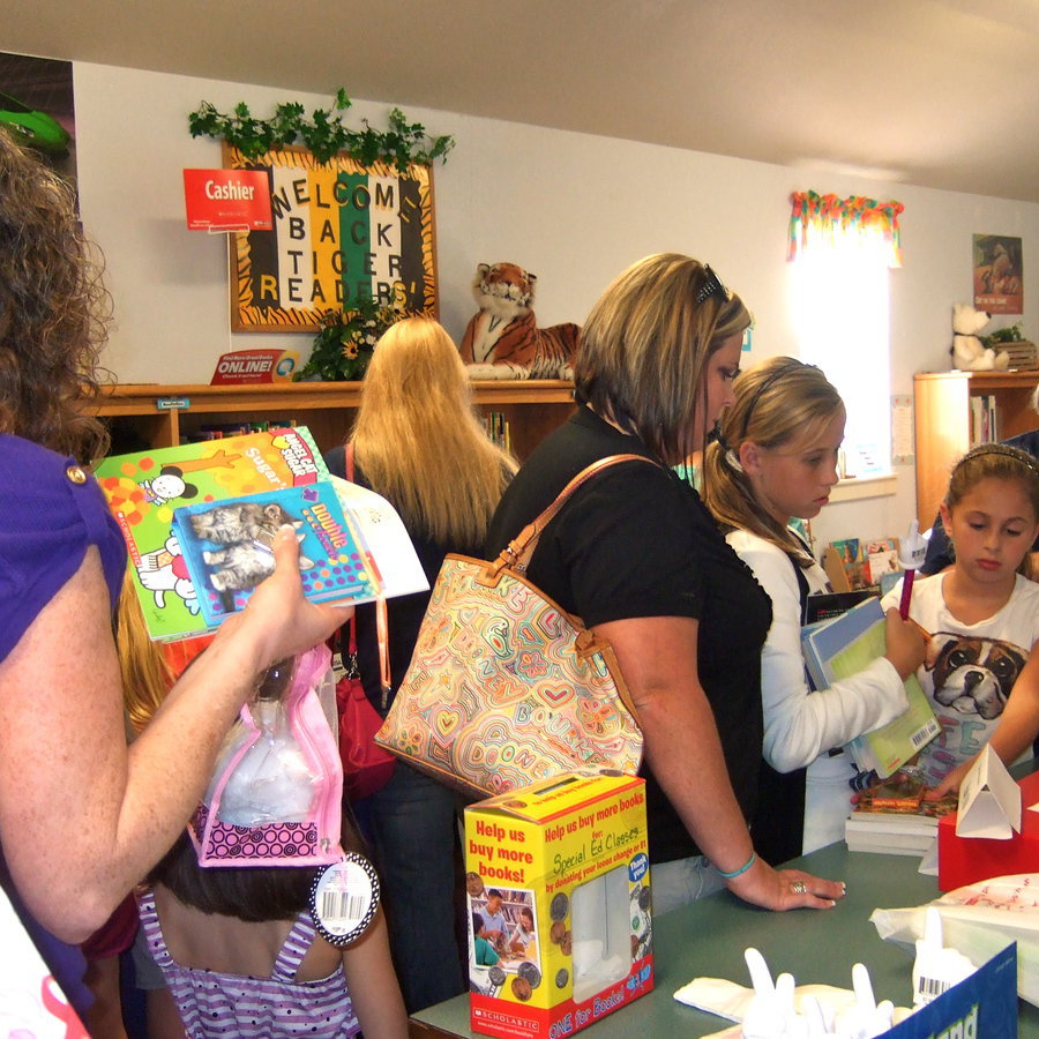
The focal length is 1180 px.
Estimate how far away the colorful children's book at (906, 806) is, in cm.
162.7
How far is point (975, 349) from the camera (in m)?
6.164
